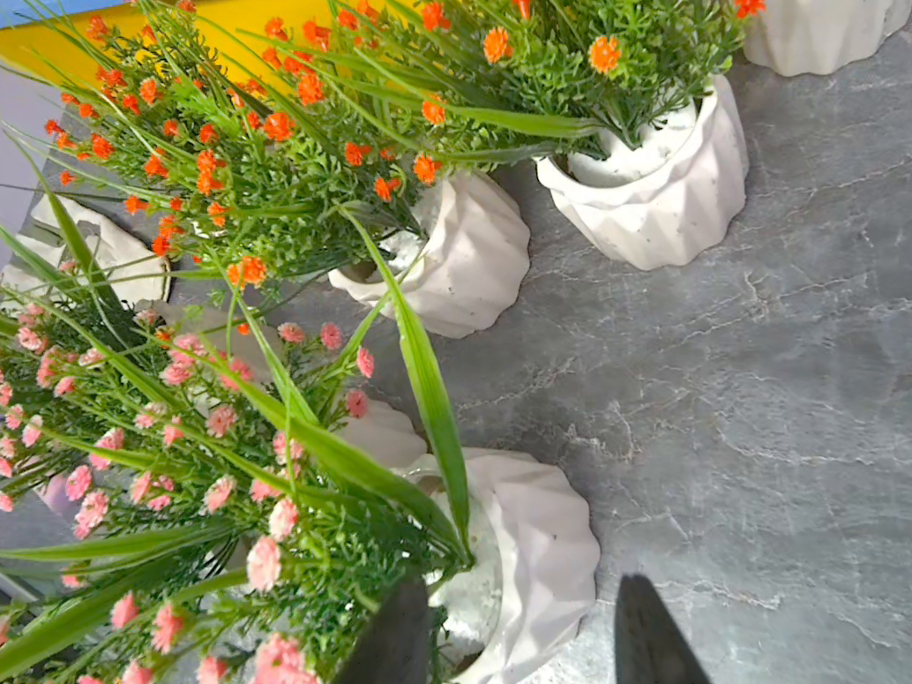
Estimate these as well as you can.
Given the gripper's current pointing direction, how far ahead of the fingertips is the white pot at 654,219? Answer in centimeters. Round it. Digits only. 17
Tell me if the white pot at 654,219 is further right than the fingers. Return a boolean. True
